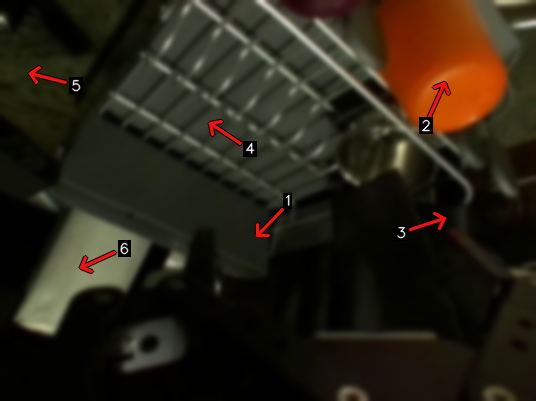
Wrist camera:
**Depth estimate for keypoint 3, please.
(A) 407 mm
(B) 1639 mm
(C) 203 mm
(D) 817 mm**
A

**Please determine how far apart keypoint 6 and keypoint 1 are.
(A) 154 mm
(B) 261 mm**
B

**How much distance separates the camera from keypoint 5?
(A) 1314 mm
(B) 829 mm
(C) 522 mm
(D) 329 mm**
C

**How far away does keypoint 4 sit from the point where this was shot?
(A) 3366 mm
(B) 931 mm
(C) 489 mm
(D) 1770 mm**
C

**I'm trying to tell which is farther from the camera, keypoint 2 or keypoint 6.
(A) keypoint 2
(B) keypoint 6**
B

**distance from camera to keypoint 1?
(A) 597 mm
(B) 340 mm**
A

